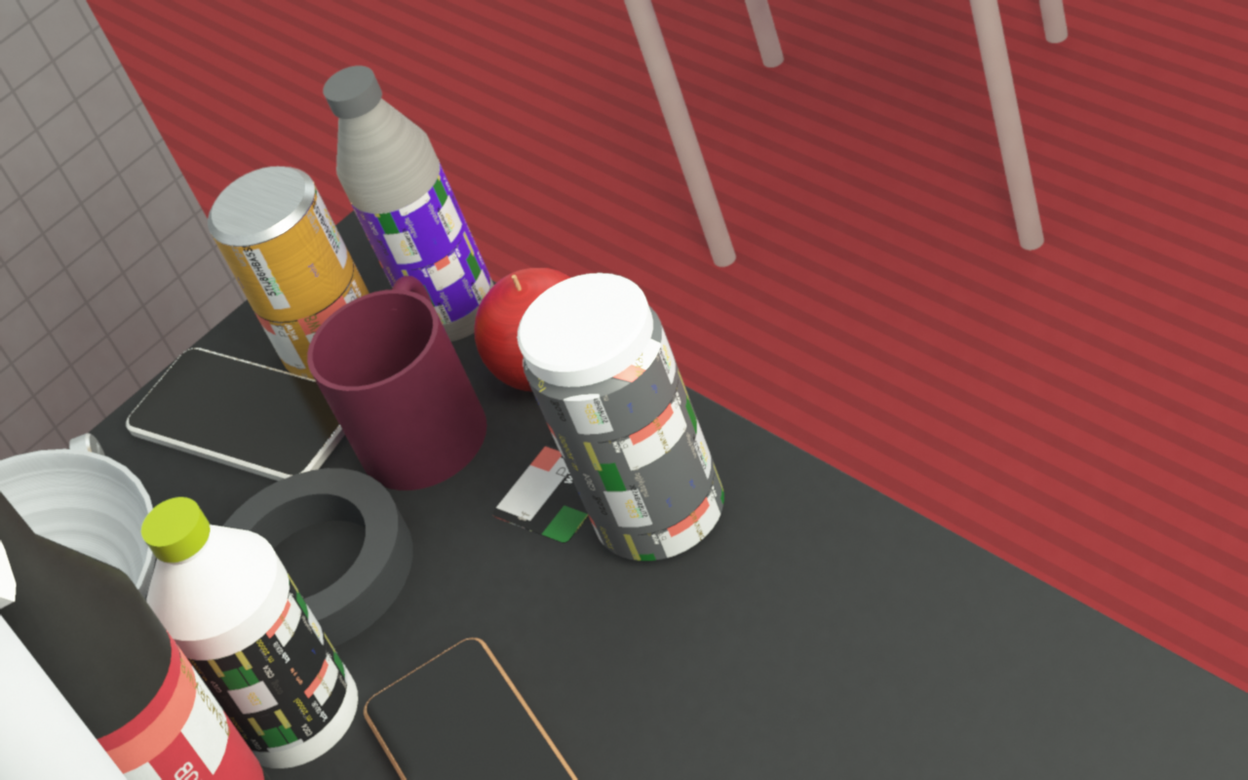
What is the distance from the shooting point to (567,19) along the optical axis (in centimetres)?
318.3

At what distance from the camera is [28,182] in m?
1.636

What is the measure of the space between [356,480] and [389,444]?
31 millimetres

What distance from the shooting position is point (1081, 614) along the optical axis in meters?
1.071

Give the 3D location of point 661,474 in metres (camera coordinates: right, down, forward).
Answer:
(0.019, 0.043, 1.120)

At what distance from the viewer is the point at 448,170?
3.019 m

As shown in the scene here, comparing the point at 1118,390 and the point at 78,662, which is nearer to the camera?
the point at 78,662

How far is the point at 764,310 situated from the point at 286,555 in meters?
1.469

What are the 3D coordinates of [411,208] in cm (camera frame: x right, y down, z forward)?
(-12.1, -10.4, 126.0)

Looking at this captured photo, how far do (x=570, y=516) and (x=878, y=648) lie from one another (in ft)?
0.665

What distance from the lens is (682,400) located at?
1117 millimetres

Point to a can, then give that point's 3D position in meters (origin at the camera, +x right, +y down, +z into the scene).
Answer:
(285, 256), at (-0.194, -0.076, 1.266)

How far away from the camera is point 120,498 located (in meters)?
1.272

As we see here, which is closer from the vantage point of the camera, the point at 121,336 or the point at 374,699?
the point at 374,699

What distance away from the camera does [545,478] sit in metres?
1.232

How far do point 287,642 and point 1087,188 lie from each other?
5.755ft

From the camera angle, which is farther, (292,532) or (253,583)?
(292,532)

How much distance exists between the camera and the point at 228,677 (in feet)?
3.567
